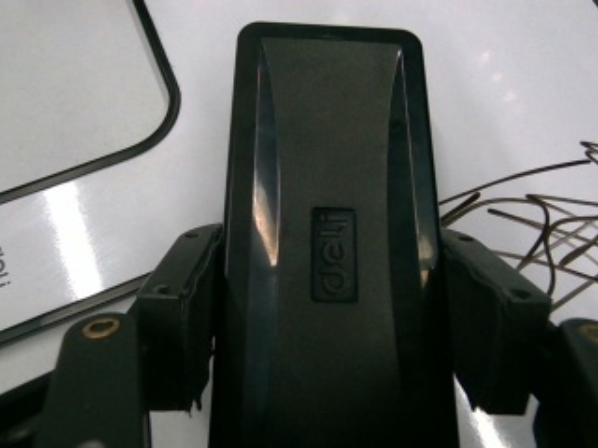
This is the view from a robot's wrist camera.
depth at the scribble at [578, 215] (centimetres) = 13
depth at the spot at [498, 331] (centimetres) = 6
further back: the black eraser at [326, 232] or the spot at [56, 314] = spot at [56, 314]
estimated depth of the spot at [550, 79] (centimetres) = 15
